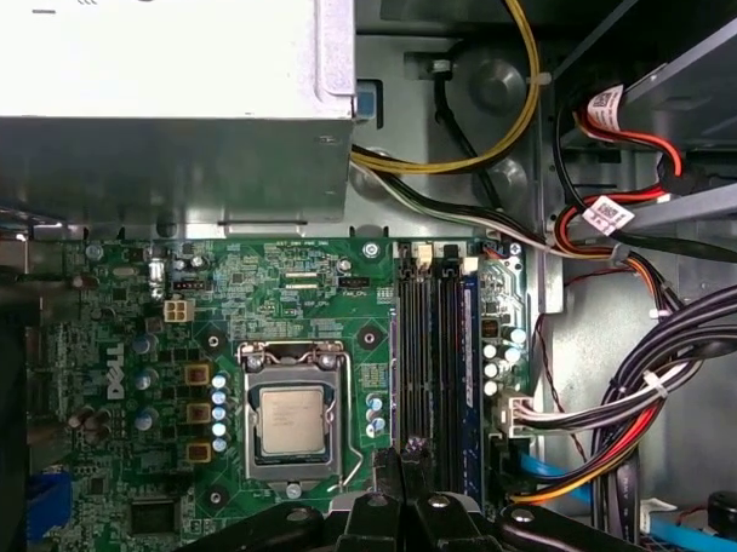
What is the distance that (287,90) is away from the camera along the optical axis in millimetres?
95

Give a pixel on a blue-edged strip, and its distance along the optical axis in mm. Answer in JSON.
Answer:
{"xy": [470, 371], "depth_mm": 216}

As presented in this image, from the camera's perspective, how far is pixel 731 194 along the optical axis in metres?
0.130

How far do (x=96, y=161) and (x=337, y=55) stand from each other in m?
0.072

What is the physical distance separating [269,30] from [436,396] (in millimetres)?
182

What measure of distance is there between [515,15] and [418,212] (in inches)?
3.86

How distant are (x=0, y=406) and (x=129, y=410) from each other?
62 mm

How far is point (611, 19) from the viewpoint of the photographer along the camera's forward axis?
0.646ft

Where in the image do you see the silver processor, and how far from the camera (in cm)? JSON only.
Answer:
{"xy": [289, 423], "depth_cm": 22.7}

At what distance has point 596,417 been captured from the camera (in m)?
0.193

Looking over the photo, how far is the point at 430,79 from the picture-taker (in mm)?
253

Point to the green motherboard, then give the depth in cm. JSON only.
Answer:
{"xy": [300, 298], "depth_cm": 23.5}

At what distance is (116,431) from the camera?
227mm

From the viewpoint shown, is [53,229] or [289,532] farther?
[53,229]

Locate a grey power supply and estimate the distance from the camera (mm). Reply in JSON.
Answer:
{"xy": [166, 92], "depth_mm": 94}

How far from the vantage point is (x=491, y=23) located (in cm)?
23.9

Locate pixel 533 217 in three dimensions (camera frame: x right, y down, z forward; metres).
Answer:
(0.087, -0.031, 0.253)

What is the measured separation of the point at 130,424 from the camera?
0.747 ft

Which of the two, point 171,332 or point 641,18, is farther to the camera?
point 171,332

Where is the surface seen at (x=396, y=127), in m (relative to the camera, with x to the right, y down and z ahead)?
(0.015, -0.078, 0.251)

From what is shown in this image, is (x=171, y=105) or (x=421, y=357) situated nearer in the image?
(x=171, y=105)
